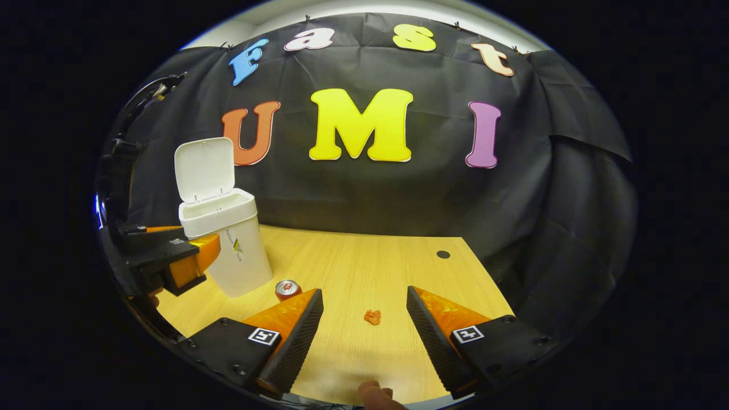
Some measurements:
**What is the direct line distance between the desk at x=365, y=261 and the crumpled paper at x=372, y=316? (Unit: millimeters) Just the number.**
255

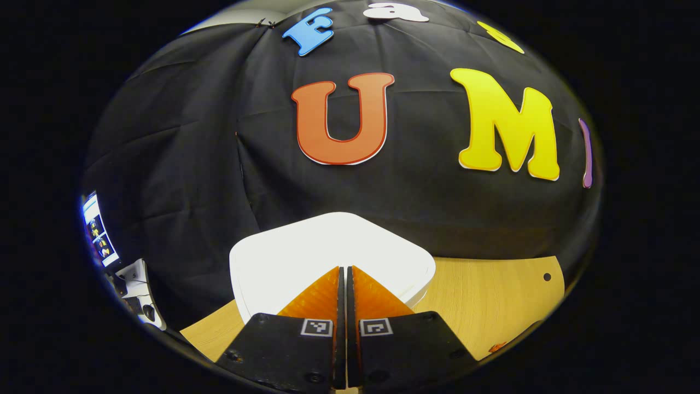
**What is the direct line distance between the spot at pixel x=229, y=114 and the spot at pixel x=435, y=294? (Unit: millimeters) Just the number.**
970

